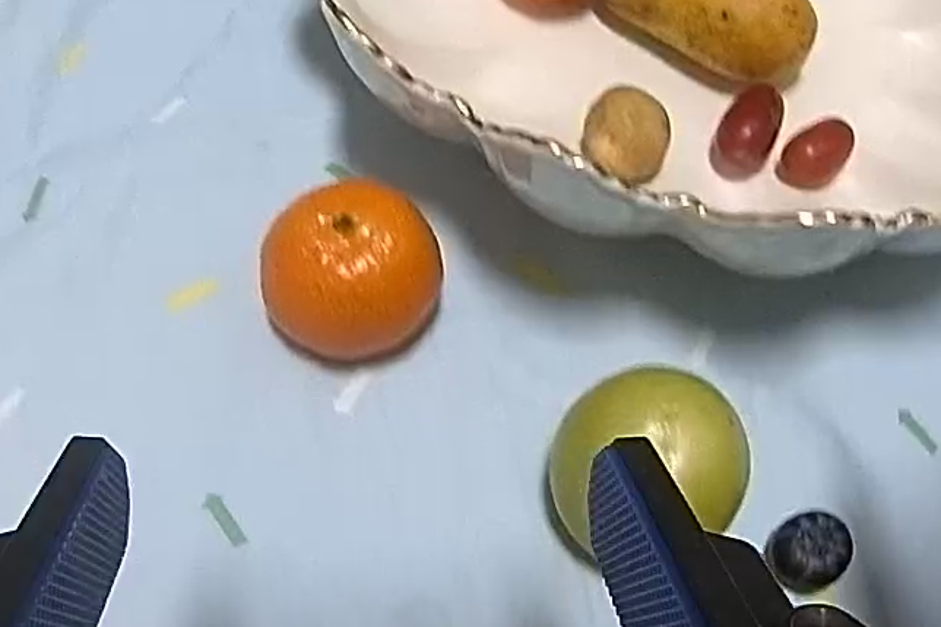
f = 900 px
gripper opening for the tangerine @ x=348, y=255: 1.8 in.
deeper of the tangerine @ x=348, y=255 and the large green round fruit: The tangerine.
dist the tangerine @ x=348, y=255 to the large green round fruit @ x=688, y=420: 3.6 in.
